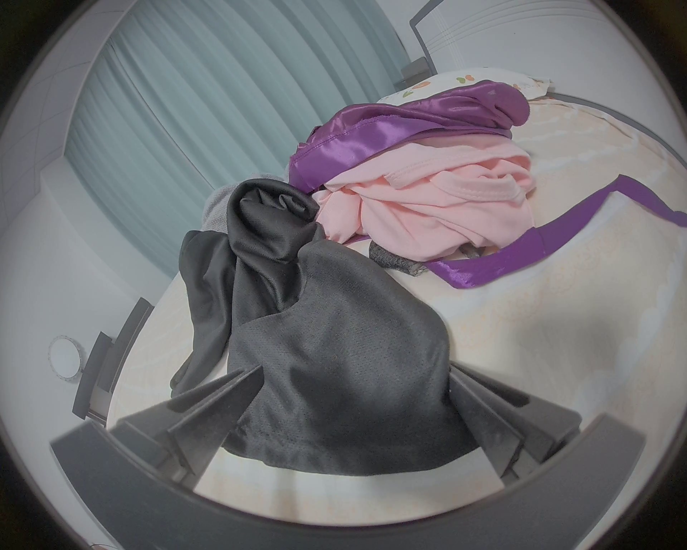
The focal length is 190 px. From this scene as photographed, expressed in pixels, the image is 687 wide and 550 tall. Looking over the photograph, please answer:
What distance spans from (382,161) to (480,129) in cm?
8.4

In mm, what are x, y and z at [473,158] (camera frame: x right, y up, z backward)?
(87, 78, -95)

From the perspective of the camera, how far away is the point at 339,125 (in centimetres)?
13.2

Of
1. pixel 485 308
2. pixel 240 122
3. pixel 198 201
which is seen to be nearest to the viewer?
pixel 485 308

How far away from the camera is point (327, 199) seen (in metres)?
0.17

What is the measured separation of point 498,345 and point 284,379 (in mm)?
111

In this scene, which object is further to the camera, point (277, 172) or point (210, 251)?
point (277, 172)

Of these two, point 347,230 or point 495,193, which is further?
point 347,230

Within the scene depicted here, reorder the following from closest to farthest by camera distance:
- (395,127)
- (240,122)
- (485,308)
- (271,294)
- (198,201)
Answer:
1. (485,308)
2. (395,127)
3. (271,294)
4. (240,122)
5. (198,201)

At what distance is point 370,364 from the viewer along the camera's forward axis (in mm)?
87

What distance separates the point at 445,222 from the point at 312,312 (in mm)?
101

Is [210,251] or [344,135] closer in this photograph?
[344,135]

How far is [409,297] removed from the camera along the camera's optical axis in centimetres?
10.0

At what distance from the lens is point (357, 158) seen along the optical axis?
0.13 metres

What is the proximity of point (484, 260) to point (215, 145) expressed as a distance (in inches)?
66.15

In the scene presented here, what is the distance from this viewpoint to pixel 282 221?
0.17m

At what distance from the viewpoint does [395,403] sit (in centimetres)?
7.3

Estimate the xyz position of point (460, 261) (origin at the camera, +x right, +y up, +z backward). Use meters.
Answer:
(0.068, 0.008, -0.096)

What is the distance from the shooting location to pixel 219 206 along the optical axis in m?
0.27

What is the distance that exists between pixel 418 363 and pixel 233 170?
164.2 cm

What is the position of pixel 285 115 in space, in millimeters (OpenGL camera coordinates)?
(-377, 1046, -951)

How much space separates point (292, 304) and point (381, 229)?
0.09 m

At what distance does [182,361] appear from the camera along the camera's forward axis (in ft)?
0.68
